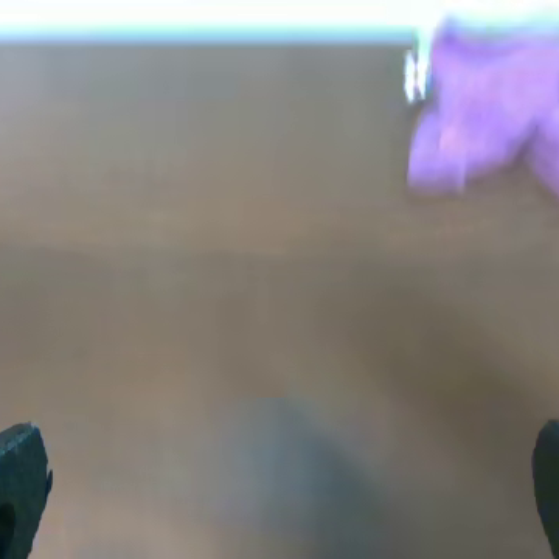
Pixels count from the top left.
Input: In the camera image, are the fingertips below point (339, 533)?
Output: no
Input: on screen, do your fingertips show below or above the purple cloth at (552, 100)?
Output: below
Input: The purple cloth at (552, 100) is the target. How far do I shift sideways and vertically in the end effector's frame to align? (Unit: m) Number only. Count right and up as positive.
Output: [0.205, 0.035]
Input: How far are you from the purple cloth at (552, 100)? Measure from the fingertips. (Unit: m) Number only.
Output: 0.396
